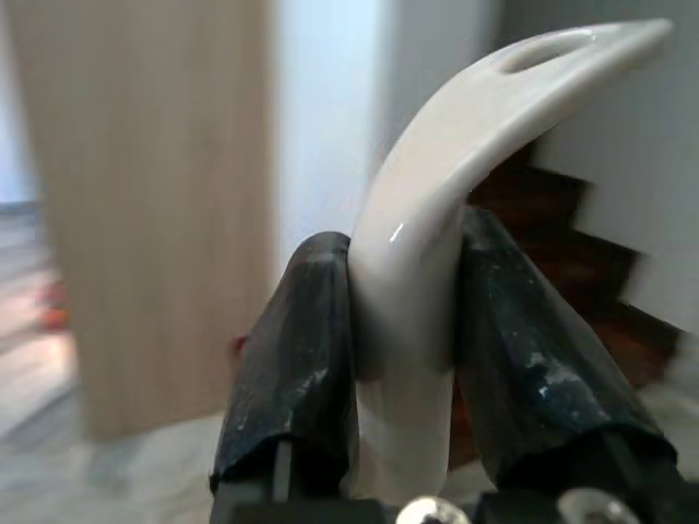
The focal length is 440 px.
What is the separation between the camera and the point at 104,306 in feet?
3.02

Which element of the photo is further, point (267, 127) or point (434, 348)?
point (267, 127)

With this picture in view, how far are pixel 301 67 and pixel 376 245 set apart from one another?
2.629 feet

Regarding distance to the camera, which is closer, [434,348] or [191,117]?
[434,348]

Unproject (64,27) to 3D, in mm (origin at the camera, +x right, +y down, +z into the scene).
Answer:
(-504, -402, 781)

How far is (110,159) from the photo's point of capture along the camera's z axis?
836mm

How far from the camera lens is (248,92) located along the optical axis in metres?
0.88

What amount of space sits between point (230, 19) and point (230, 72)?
0.09m

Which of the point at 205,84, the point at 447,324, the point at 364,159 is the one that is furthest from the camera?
the point at 205,84

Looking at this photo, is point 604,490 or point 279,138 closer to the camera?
point 604,490

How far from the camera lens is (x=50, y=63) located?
786mm

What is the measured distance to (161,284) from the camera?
953mm

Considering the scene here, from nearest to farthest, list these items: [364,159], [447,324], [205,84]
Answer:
[447,324] < [364,159] < [205,84]

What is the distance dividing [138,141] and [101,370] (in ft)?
1.67

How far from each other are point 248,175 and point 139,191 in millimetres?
217

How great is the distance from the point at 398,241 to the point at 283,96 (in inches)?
35.34

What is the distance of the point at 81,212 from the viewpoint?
846 mm

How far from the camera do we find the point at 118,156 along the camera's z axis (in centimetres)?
83.9

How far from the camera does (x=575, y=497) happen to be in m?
0.08

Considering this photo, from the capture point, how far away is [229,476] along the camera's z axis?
0.09m

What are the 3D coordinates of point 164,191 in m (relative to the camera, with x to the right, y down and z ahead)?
(-0.373, -0.128, 0.886)

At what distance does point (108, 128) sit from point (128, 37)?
16.6 cm

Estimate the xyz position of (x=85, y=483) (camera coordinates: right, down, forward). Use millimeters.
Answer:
(-560, 484, 933)
